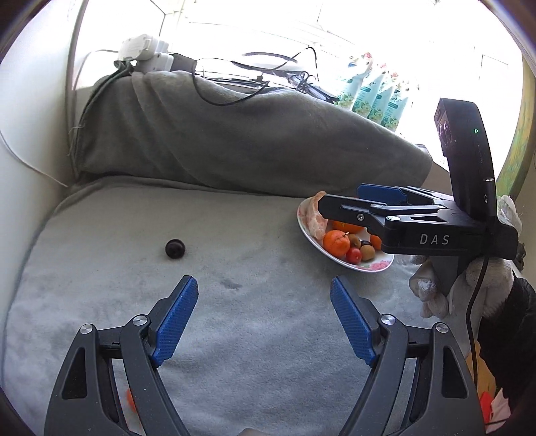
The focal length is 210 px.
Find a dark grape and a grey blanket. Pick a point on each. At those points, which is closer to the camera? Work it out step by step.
Dark grape: pixel (175, 249), depth ≈ 22.6 cm
Grey blanket: pixel (235, 235), depth ≈ 28.7 cm
Depths: 22.6 < 28.7
Closer to the camera: dark grape
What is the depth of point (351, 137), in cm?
34.1
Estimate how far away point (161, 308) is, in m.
0.082
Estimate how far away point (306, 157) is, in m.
0.349
